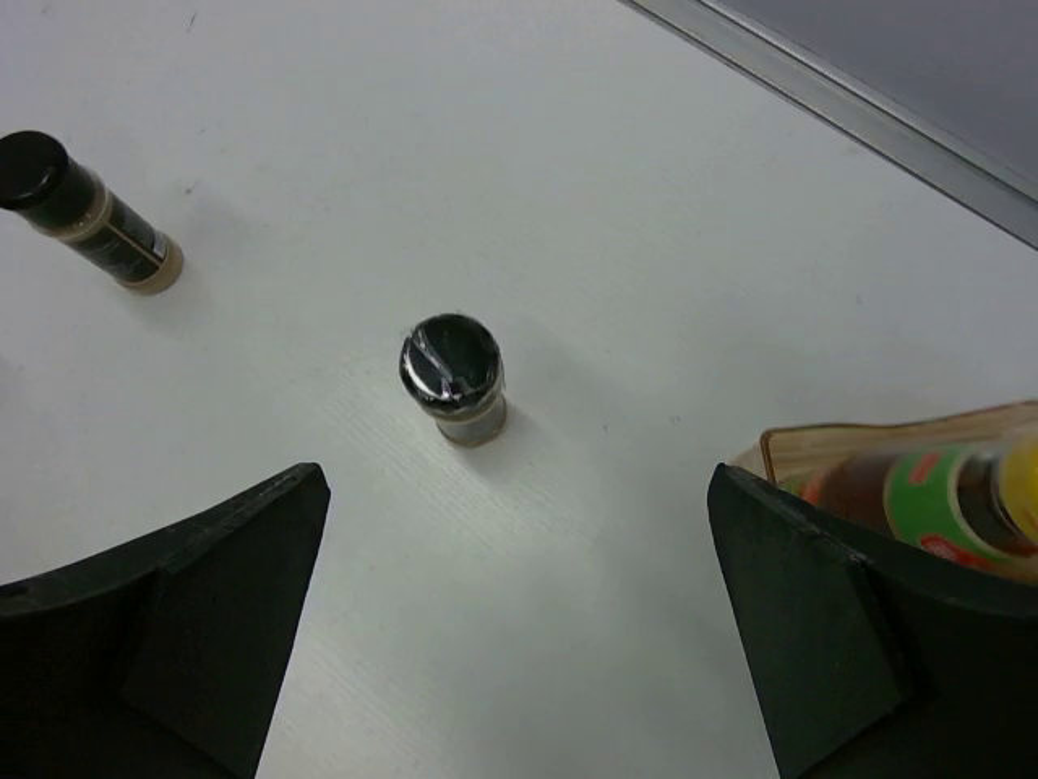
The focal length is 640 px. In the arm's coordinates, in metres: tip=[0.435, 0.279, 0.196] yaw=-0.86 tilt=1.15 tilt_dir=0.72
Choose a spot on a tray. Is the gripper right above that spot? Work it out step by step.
Tray: pixel (811, 442)
Going straight down, the gripper lands at: (524, 533)
Offset right in the image ~ 0.127 m
Offset up in the image ~ 0.034 m
Image right, in the arm's axes = (cos(yaw), sin(yaw)) = (cos(-0.86), sin(-0.86)) = (0.652, -0.758)
Image up, in the arm's axes = (-sin(yaw), cos(yaw)) = (0.758, 0.652)
Move = offset right * image right + offset up * image up = 0.127 * (0.652, -0.758) + 0.034 * (0.758, 0.652) = (0.109, -0.074) m
New position = tip + move = (0.435, 0.279) + (0.109, -0.074) = (0.544, 0.205) m
Length of the move = sqrt(0.109**2 + (-0.074)**2) = 0.132 m
Lined up (within 0.02 m)? 0.132 >= 0.02, so no
